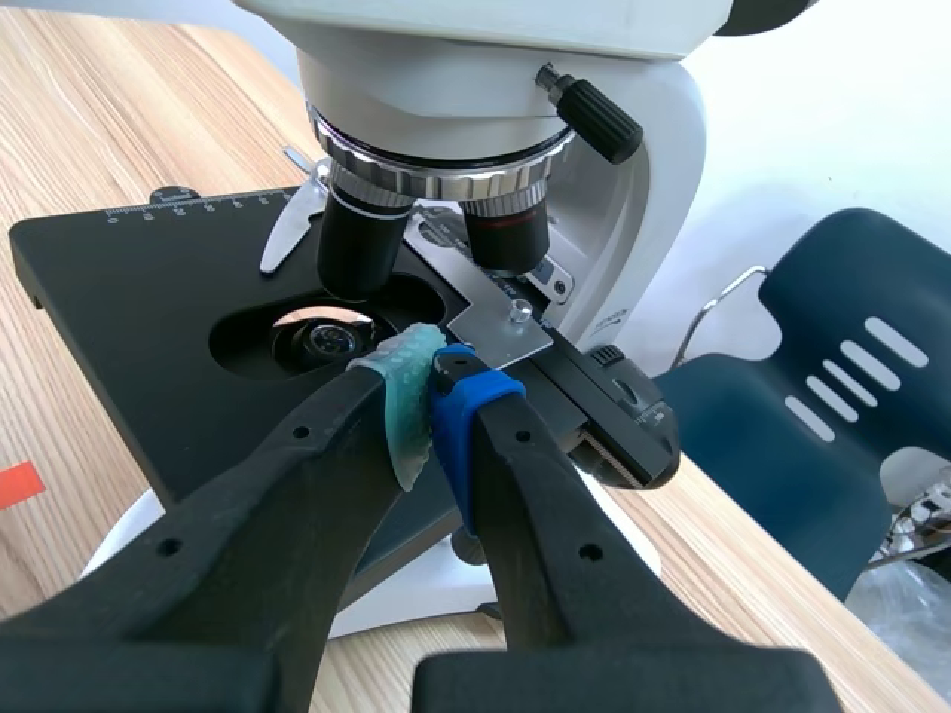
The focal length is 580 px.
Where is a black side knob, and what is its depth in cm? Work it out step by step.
Location: (583, 104)
Opposite edges: (539, 70), (633, 151)
Size in pixels = √((633 - 539)² + (151 - 70)²) = 124 px
Physical size ≈ 2.6 cm
Depth = focal length · physical size / size in pixels = 580 · 2.6 / 124 = 12.2 cm
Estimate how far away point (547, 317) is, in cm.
24.3
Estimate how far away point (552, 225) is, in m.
0.233
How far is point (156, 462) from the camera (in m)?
0.128
